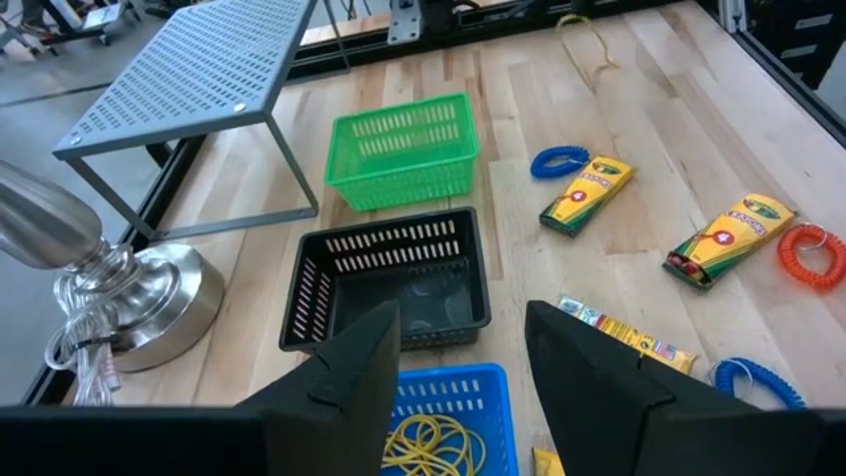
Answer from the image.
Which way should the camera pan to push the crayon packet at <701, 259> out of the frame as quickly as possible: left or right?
Left.

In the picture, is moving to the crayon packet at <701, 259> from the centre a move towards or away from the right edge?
Towards.

